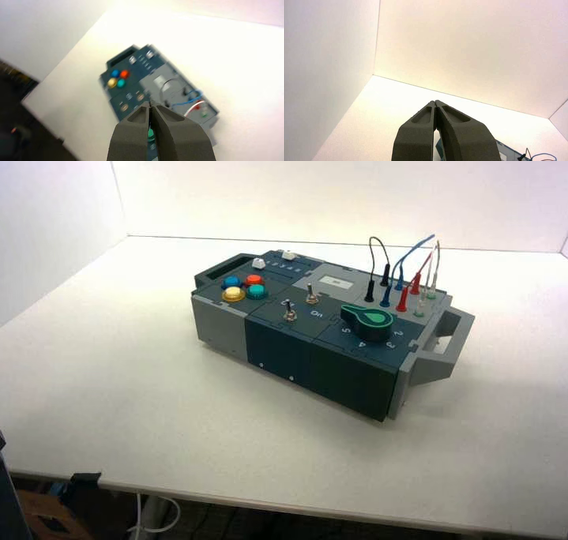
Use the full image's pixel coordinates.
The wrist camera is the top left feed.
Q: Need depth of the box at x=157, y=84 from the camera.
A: About 416mm
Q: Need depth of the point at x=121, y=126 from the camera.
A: About 81mm
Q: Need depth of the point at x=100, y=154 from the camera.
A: About 435mm
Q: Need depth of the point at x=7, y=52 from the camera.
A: About 557mm
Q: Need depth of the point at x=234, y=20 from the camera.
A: About 573mm
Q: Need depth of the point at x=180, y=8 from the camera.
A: About 670mm
